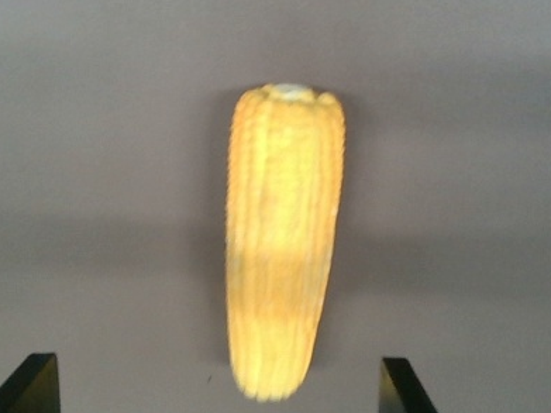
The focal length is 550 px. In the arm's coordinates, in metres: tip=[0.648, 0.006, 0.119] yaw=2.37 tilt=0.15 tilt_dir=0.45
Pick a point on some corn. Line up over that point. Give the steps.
Corn: pixel (283, 240)
Spot straight below the gripper: (242, 260)
Offset right in the picture: about 0.018 m
Offset up in the picture: about 0.010 m
Picture right, in the arm's axes = (cos(yaw), sin(yaw)) = (cos(2.37), sin(2.37)) = (-0.717, 0.697)
Picture up, in the arm's axes = (-sin(yaw), cos(yaw)) = (-0.697, -0.717)
Move = offset right * picture right + offset up * picture up = 0.018 * (-0.717, 0.697) + 0.010 * (-0.697, -0.717) = (-0.020, 0.005) m
New position = tip + move = (0.648, 0.006) + (-0.020, 0.005) = (0.628, 0.011) m
Distance to move = sqrt((-0.020)^2 + 0.005^2) = 0.021 m
Lined up before moving (within 0.02 m)? 0.021 >= 0.02, so no
